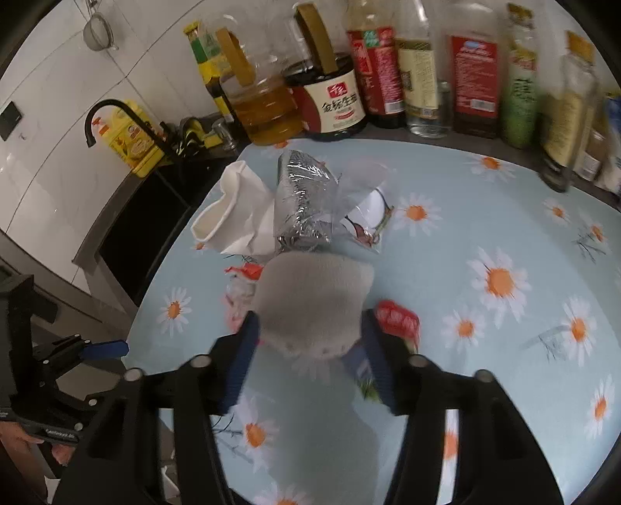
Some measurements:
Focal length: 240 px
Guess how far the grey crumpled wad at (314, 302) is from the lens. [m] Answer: 0.14m
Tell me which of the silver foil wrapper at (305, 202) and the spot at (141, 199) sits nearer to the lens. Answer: The silver foil wrapper at (305, 202)
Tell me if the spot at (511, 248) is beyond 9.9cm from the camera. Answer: Yep
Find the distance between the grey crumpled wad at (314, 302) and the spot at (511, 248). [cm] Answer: 18cm
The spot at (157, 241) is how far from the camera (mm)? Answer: 645mm
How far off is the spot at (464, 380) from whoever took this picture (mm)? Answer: 65mm
